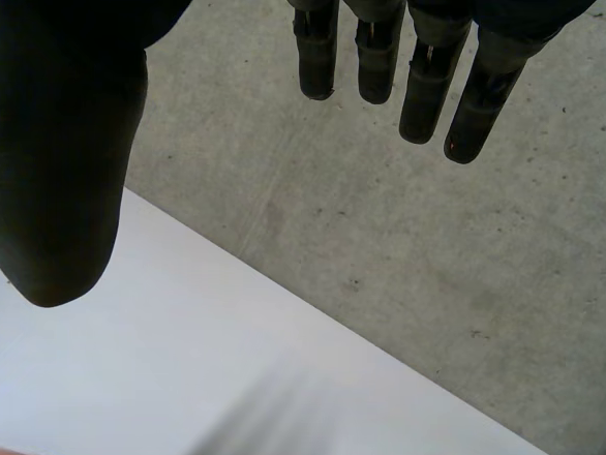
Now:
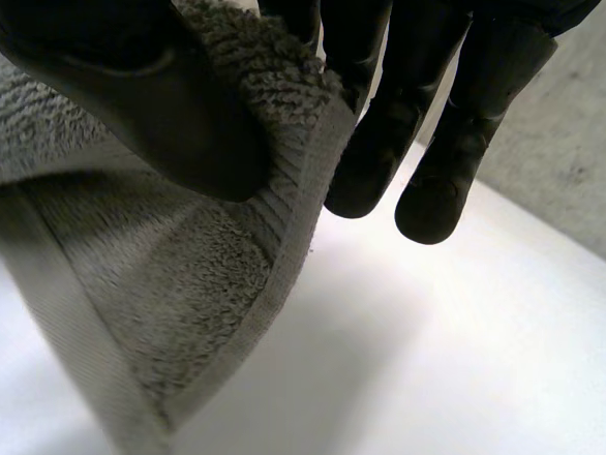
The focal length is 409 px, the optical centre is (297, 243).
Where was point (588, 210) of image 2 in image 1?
[365, 311]
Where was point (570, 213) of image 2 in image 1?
[354, 314]
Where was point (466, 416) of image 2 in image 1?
out of view
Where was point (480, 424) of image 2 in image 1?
out of view
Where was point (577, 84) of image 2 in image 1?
[345, 219]
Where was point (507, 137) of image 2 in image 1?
[304, 255]
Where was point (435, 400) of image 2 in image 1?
out of view
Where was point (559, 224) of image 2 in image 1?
[348, 323]
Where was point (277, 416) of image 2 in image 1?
out of view
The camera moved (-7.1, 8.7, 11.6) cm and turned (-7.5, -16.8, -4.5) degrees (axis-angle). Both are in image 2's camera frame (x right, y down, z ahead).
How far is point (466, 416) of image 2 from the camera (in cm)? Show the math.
In image 1: out of view, so can't triangulate
Depth ≈ 24.0 cm
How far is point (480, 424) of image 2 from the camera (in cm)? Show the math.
In image 1: out of view, so can't triangulate
Depth ≈ 23.8 cm
